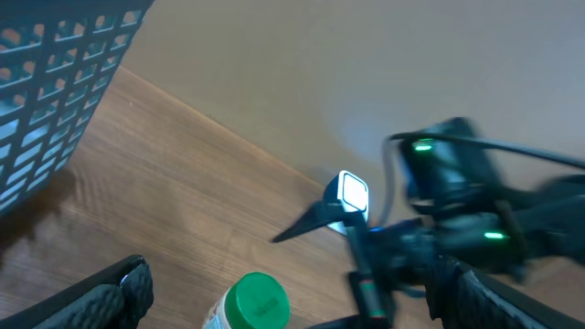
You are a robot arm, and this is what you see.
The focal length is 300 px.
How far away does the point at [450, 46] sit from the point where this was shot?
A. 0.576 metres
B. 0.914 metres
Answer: A.
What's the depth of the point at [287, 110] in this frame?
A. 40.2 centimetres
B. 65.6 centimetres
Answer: B.
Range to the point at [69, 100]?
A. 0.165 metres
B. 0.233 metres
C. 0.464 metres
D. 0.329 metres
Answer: B.
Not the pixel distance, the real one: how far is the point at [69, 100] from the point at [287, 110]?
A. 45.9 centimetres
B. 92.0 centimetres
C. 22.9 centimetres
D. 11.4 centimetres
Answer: A.
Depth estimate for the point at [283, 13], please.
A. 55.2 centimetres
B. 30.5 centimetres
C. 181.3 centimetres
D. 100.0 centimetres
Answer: A.
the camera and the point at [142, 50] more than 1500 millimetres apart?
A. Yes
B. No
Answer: B.
